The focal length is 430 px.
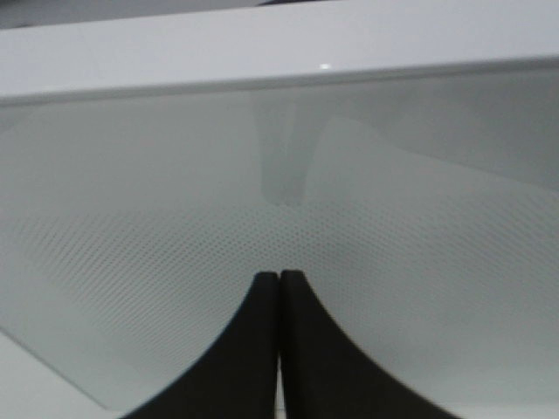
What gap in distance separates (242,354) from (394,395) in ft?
0.088

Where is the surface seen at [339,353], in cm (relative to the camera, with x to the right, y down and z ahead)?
(1.1, 2.9, 7.7)

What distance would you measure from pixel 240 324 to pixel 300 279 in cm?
2.6

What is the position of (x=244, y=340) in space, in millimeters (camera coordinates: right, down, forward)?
(-6, 28, 81)

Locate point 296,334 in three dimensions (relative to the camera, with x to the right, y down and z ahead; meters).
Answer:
(0.004, 0.028, 0.084)

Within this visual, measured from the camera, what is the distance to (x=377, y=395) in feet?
0.208

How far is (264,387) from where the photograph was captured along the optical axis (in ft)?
0.218

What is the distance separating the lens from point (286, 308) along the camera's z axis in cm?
9.6

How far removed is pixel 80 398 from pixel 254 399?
0.977 feet

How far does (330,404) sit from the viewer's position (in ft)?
0.199

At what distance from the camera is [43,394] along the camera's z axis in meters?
0.307

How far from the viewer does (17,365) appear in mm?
325

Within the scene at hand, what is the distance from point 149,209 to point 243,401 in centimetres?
8.5

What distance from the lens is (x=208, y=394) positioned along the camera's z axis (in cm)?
6.4

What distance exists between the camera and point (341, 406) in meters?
0.061

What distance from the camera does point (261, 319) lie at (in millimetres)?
90
